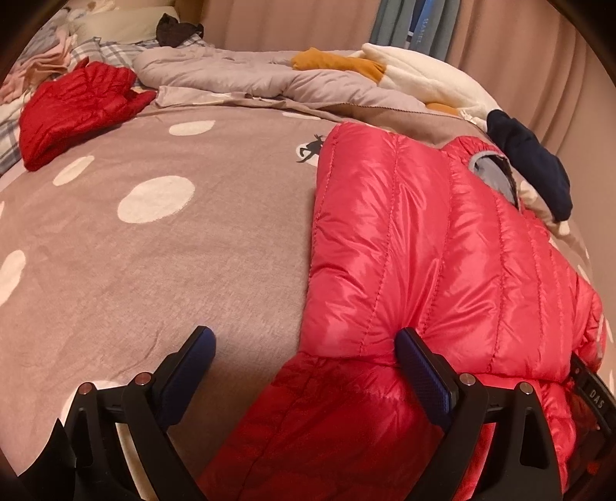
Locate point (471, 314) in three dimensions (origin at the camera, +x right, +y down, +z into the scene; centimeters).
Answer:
(7.6, 2.3, 9.0)

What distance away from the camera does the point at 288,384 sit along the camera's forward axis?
0.284 feet

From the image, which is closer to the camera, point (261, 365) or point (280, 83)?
point (261, 365)

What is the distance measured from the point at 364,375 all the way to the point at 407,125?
0.399 meters

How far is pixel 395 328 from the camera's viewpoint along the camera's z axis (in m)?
0.096

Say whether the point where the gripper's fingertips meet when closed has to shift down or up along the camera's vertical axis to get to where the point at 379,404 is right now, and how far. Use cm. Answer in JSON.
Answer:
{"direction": "down", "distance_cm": 2.1}

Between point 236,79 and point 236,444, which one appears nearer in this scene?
point 236,444

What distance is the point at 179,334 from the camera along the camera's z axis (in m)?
0.096

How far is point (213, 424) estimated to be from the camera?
0.246 feet

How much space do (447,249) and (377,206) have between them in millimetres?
42

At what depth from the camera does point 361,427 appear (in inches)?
2.90

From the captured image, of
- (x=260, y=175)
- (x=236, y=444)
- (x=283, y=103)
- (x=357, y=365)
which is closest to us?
(x=236, y=444)

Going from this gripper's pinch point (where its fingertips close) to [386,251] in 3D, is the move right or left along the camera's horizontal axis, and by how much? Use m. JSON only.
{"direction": "right", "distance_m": 0.035}

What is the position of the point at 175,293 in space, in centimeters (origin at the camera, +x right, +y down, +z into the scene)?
(-6.9, 1.5, 10.9)

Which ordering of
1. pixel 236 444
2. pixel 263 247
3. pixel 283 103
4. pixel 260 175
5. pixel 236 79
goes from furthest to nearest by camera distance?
pixel 236 79
pixel 283 103
pixel 260 175
pixel 263 247
pixel 236 444

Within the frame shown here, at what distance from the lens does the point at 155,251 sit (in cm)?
12.3

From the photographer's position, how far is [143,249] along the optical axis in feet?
0.400

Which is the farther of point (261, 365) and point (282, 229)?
point (282, 229)

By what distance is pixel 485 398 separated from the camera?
2.01 inches

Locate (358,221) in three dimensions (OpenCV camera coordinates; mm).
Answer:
(22, -19, 102)

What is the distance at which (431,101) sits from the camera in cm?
43.6

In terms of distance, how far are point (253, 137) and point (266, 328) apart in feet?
0.770

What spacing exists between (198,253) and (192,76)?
580mm

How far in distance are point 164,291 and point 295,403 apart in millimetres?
86

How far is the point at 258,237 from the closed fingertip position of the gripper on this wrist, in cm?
6.2

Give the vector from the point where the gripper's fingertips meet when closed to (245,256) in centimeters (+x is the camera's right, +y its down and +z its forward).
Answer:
(-3.6, -3.9, 0.4)

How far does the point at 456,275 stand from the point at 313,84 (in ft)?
1.410
